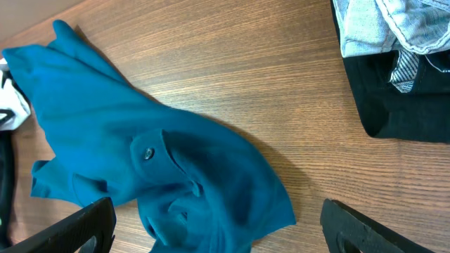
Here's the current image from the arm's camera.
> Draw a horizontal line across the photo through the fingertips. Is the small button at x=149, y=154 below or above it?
above
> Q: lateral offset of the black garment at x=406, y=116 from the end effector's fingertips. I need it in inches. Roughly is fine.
right 6 inches
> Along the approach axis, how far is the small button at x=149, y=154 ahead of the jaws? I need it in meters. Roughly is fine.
0.10 meters
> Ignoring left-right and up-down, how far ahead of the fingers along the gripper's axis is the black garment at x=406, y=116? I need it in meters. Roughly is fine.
0.09 meters
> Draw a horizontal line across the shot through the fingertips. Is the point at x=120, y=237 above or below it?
below
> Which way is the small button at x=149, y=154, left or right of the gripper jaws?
left
